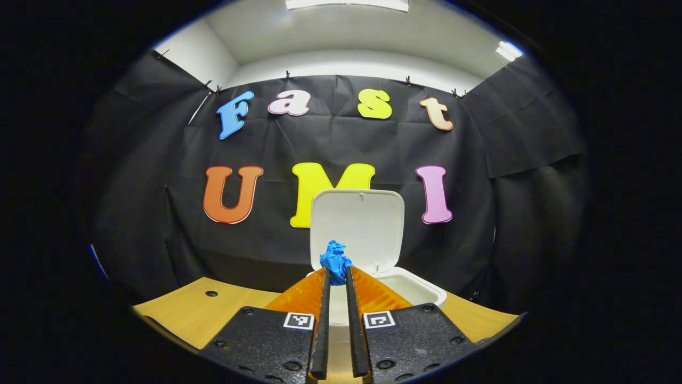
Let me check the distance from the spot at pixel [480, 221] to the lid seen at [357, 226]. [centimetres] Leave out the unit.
70.9
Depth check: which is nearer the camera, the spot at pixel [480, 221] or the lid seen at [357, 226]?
lid seen at [357, 226]
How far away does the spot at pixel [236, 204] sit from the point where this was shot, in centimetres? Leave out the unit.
59.2
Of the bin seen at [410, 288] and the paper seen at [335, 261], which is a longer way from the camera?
bin
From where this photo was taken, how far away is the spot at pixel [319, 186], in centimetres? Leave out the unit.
64.3
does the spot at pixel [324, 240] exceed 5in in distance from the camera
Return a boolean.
True
